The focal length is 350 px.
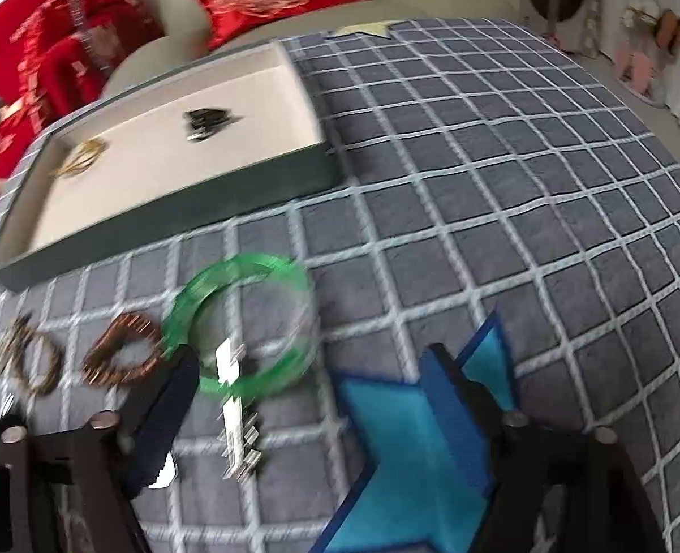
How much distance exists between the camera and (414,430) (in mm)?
135

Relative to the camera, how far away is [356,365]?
153mm

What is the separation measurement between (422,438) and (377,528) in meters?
0.043

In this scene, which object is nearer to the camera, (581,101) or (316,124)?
(316,124)

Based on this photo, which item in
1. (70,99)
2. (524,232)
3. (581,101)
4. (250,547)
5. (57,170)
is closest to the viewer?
(250,547)

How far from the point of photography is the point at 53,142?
0.917 ft

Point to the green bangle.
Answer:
(242,320)

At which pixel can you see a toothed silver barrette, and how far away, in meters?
(236, 421), 0.141 meters

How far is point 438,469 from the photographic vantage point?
12.5cm

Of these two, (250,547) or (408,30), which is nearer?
(250,547)

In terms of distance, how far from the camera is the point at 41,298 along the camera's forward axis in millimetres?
193

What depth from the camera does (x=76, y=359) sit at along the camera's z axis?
165 millimetres

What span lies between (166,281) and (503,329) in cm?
18.5

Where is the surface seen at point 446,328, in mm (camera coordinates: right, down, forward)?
(50, 24, 157)

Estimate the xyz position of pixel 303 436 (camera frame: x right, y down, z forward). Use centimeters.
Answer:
(-1.4, 6.9, 13.8)

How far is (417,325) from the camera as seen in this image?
0.159m

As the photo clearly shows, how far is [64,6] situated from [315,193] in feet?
3.879

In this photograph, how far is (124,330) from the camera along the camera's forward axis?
159 mm

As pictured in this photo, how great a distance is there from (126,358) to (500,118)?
0.309m
